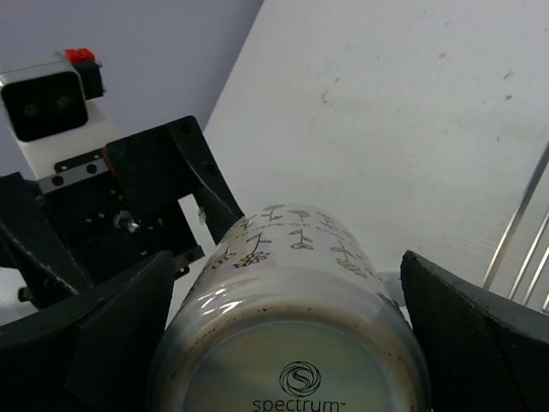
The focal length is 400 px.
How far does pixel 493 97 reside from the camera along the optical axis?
416mm

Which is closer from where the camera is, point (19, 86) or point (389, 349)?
point (389, 349)

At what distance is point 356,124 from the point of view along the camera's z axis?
0.541 metres

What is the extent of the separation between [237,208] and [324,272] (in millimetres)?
131

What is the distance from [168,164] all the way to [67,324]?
0.619 ft

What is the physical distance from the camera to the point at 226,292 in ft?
0.365

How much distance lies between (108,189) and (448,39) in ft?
1.431

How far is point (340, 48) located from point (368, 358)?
1.919 feet

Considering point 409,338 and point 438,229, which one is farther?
point 438,229

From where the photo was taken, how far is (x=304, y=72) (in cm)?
65.7

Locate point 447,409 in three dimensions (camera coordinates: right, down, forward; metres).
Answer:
(0.045, 0.053, 0.102)

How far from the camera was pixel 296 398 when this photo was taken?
11.3cm

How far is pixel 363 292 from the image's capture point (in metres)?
0.111

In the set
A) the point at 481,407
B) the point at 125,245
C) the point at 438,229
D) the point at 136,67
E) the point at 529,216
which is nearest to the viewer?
the point at 481,407

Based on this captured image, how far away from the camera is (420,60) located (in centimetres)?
49.8

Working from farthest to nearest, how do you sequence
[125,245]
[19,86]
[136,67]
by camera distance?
[136,67]
[125,245]
[19,86]

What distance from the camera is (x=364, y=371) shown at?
4.30 inches

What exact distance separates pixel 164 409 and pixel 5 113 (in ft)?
0.631

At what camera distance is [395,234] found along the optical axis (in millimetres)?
449

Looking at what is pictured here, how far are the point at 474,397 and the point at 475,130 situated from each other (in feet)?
1.291

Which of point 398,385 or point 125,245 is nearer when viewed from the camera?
point 398,385

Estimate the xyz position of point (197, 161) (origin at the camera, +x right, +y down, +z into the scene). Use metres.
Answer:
(-0.048, -0.028, 0.254)

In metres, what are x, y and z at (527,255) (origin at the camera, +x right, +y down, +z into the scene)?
(0.223, 0.044, 0.341)
